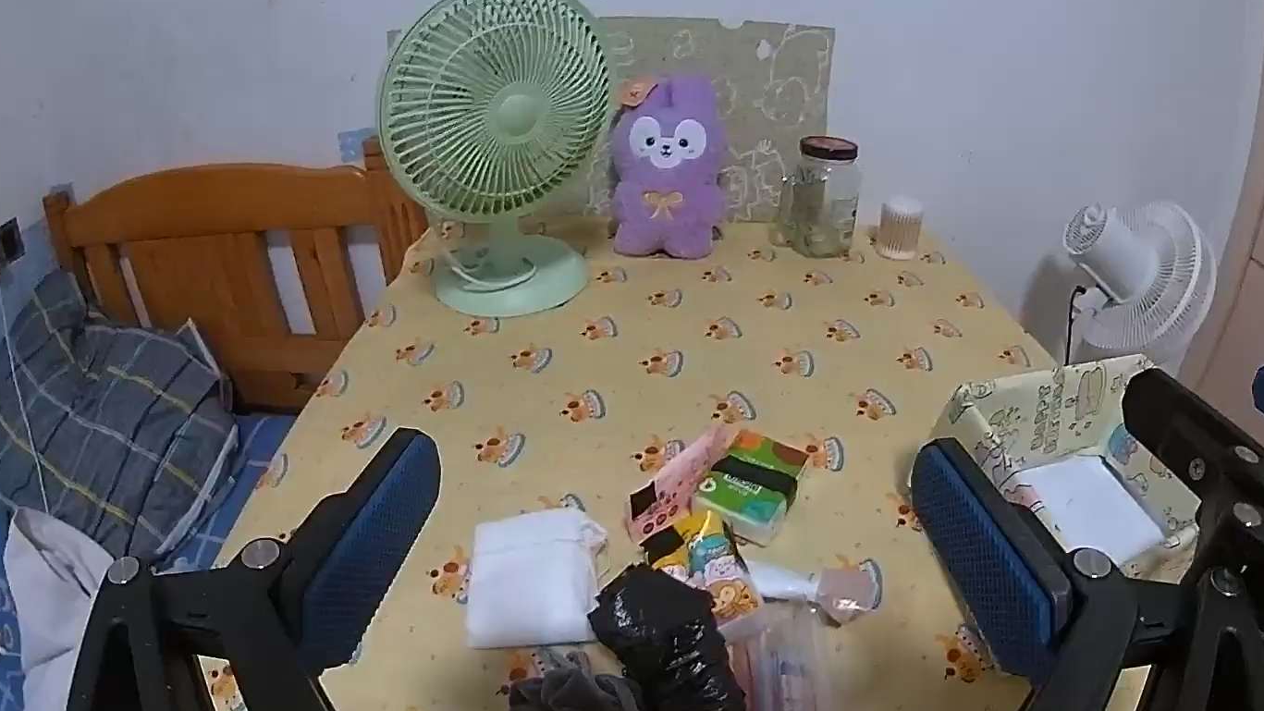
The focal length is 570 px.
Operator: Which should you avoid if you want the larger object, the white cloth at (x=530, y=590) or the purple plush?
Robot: the white cloth
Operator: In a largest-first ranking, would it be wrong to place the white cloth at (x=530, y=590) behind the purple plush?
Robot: no
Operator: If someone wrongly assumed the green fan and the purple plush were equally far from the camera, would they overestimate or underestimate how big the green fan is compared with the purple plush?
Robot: overestimate
